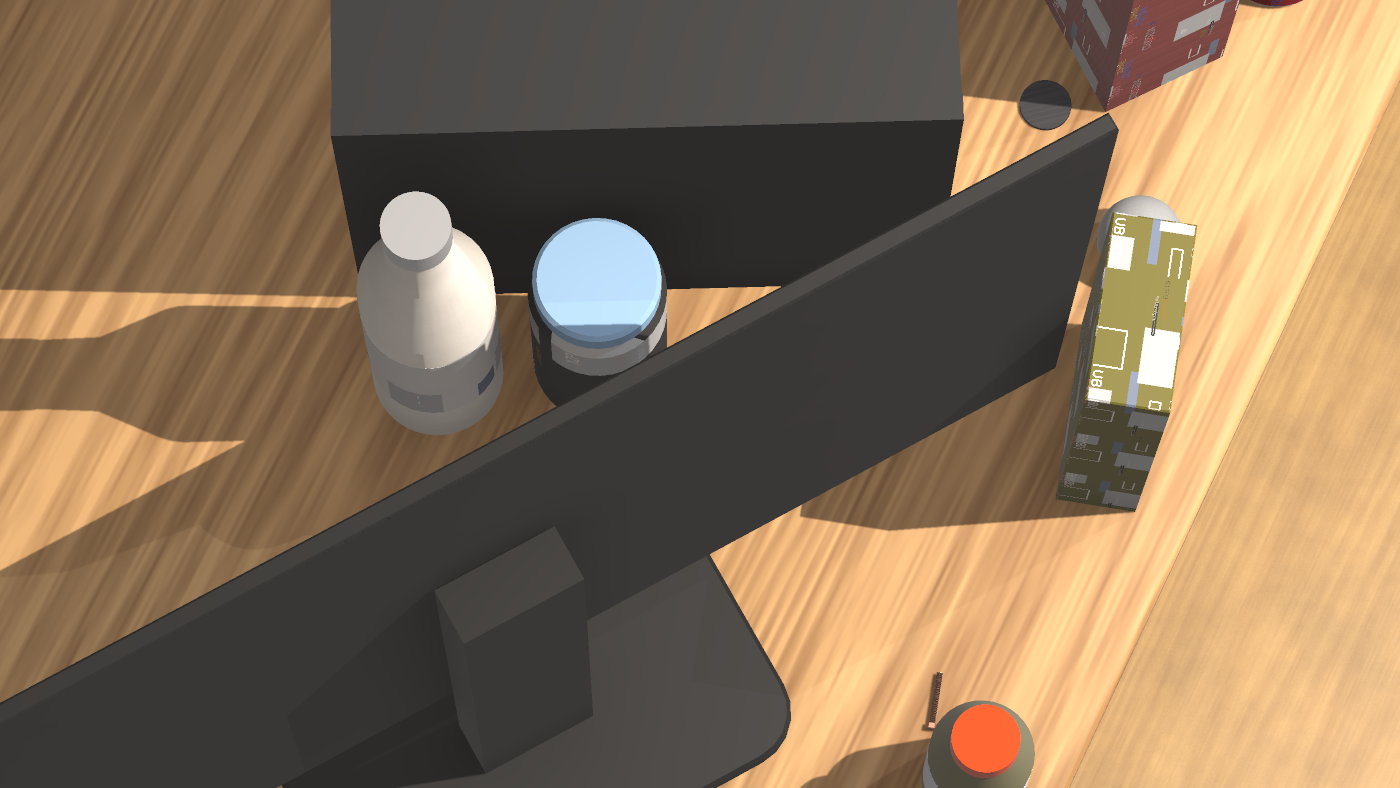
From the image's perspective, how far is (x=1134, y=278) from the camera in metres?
2.274

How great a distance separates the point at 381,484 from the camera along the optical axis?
2.430 meters

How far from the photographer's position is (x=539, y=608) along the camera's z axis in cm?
213.7

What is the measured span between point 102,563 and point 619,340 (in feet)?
0.912

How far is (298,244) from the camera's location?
8.070 ft

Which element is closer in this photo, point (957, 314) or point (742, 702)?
point (957, 314)

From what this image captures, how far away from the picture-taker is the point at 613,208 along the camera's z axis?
2.330 meters

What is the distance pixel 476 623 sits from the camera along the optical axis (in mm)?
2126

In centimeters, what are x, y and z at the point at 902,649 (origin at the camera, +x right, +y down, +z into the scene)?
(9.2, 11.6, 241.1)

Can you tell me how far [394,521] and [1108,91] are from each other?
57.5 centimetres

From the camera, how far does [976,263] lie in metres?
2.113

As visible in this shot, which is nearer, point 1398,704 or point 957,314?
point 957,314

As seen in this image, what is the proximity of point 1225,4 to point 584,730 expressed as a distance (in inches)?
17.25

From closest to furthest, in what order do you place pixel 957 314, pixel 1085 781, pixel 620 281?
1. pixel 957 314
2. pixel 620 281
3. pixel 1085 781

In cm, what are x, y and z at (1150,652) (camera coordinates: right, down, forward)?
(28.4, 16.3, 334.1)

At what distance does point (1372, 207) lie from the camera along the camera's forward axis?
11.216 ft

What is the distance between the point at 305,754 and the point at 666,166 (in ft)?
0.975
